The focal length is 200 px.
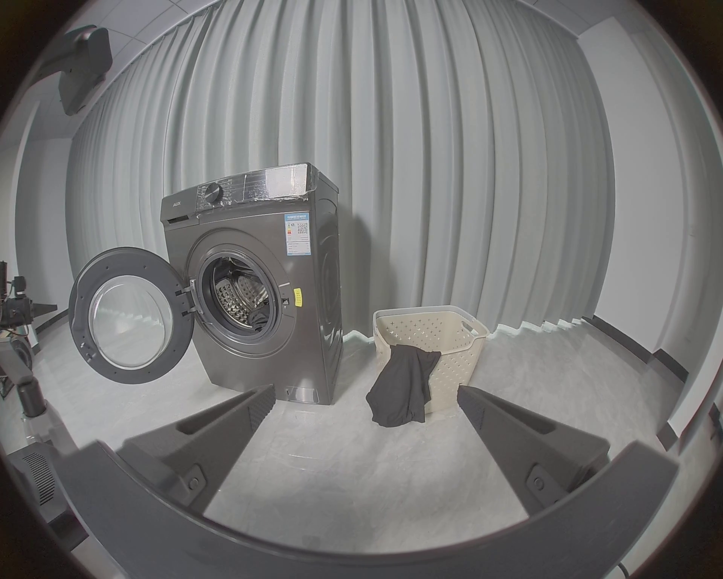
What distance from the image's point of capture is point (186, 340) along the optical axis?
548 mm

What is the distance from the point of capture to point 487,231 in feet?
3.16

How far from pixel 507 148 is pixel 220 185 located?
4.460 feet

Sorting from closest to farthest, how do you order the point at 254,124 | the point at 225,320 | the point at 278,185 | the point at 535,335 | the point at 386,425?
1. the point at 278,185
2. the point at 386,425
3. the point at 225,320
4. the point at 254,124
5. the point at 535,335

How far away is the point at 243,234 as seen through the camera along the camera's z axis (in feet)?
1.63

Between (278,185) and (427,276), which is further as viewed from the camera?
(427,276)

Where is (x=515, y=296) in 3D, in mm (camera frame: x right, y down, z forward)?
(1028, 56, 1109)

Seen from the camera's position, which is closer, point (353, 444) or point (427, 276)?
point (353, 444)

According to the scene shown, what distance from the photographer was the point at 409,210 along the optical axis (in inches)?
37.80

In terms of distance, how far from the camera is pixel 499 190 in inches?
35.55

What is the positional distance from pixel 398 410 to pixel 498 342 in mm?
943

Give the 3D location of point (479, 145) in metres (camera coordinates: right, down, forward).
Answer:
(0.626, -0.766, 0.804)

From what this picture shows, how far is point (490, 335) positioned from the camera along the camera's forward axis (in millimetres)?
1160

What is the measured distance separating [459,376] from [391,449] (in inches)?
13.44

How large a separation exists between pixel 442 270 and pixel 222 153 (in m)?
1.46

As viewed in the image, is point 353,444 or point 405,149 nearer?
point 353,444

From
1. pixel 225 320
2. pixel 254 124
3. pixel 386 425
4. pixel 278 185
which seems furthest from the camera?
pixel 254 124

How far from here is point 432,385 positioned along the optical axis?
60.1 centimetres

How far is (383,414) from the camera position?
0.54 metres

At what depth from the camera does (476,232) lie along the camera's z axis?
3.191 feet

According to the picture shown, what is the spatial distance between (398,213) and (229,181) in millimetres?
803

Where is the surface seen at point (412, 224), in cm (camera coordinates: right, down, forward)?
(25.9, -33.5, 97.6)

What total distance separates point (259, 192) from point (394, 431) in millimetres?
868
